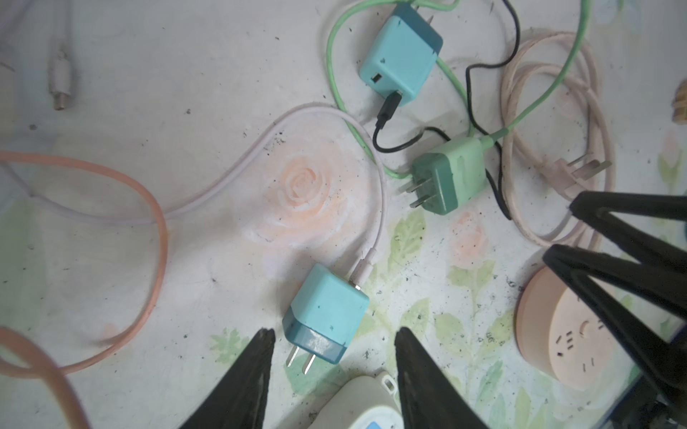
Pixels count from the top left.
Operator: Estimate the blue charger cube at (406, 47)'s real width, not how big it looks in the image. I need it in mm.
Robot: 42
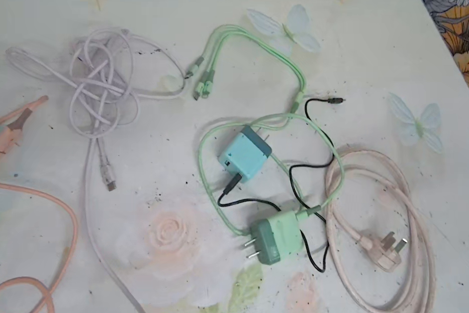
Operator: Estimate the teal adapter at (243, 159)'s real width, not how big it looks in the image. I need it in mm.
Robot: 50
